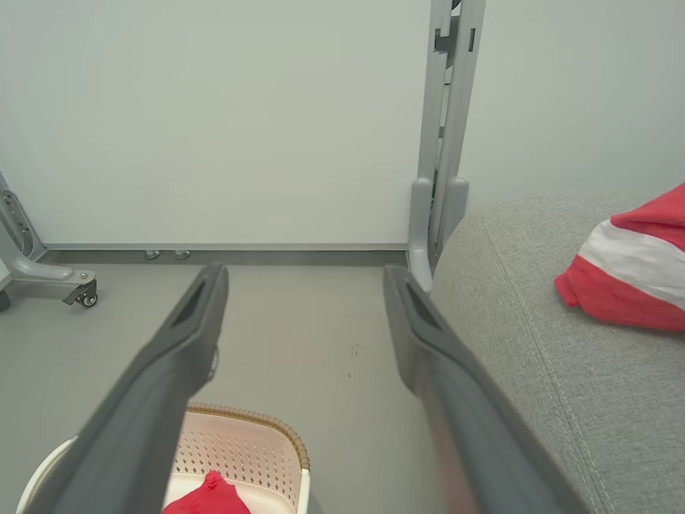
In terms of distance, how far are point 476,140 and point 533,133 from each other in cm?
9.9

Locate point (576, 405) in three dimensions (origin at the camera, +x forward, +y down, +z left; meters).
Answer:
(0.295, 0.103, -0.162)

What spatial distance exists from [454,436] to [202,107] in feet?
2.593

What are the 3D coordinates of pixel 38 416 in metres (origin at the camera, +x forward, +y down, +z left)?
(0.634, 0.288, 0.542)

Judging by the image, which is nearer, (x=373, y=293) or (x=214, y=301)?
(x=214, y=301)

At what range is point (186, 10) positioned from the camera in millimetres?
629

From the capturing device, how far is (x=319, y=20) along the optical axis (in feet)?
2.114

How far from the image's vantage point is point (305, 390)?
2.240ft

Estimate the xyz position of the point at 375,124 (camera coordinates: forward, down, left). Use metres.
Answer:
(0.748, -0.251, -0.063)

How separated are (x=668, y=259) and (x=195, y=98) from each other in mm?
731

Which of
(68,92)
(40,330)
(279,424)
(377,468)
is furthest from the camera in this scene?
(40,330)

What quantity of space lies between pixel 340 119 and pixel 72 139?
58.2cm

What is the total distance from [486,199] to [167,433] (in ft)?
2.759

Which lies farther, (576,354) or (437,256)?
(437,256)

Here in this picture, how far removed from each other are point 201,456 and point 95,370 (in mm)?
347

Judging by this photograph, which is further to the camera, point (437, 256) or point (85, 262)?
point (85, 262)

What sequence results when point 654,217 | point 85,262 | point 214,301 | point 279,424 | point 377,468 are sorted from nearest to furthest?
point 214,301 < point 654,217 < point 279,424 < point 377,468 < point 85,262

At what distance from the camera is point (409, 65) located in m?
0.687

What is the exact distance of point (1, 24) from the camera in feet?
2.065

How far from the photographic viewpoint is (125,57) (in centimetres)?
67.2

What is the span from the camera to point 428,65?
2.257ft

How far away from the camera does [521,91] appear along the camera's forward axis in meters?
0.707

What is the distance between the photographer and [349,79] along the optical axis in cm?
70.1
